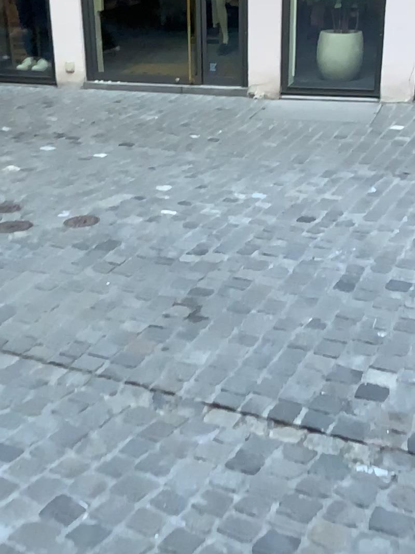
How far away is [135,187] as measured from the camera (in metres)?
4.56

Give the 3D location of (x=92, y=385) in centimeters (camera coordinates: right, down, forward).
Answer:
(-37, 35, 266)

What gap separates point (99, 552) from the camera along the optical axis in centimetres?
190

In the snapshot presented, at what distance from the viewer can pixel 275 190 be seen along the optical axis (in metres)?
4.50

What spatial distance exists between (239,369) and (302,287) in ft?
2.23

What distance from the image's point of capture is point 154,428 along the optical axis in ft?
7.94

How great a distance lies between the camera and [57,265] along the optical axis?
3.56 metres

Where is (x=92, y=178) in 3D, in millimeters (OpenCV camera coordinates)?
(-651, -553, 4697)

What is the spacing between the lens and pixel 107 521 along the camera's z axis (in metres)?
2.01

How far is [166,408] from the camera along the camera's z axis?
8.28ft

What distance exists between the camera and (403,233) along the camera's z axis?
12.6ft

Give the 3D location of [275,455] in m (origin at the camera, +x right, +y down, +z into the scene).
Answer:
(0.18, 0.49, 2.27)

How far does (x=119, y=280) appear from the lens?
340 centimetres
